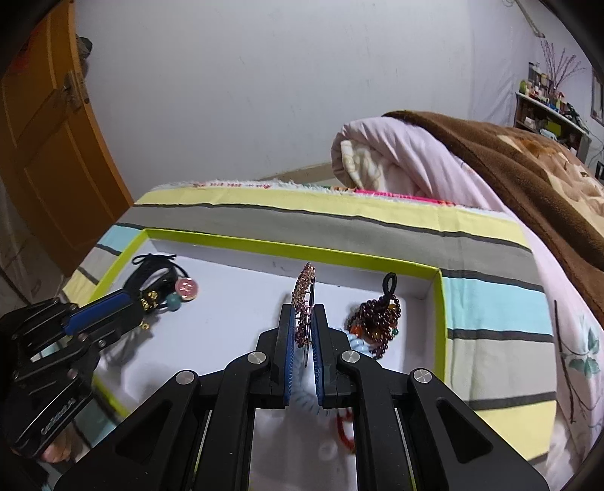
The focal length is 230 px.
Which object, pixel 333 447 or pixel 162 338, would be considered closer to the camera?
pixel 333 447

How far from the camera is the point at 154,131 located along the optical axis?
86.7 centimetres

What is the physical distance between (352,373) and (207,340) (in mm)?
122

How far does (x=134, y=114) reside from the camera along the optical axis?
2.514ft

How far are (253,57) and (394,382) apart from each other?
3.779 ft

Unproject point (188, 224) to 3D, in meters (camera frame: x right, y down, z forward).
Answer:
(-0.134, -0.035, 0.255)

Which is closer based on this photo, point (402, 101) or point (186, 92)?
point (186, 92)

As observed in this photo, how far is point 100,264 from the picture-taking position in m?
0.234

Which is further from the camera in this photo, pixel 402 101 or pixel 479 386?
pixel 402 101

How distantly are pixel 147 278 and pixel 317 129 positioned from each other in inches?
43.55

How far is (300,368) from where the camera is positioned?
0.125 m

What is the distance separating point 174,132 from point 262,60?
541mm

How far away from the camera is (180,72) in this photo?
698 millimetres

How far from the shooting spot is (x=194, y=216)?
0.265 metres

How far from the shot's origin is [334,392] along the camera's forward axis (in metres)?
0.062

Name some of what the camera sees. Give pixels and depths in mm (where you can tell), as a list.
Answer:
- light blue coil tie (302, 393)
- purple beaded hair clip (304, 293): 138 mm
- orange door (49, 151)
- red bracelet (345, 431)
- dark bead bracelet (378, 321)

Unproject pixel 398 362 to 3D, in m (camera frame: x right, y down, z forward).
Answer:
(0.061, 0.068, 0.124)

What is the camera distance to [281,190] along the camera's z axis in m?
0.269
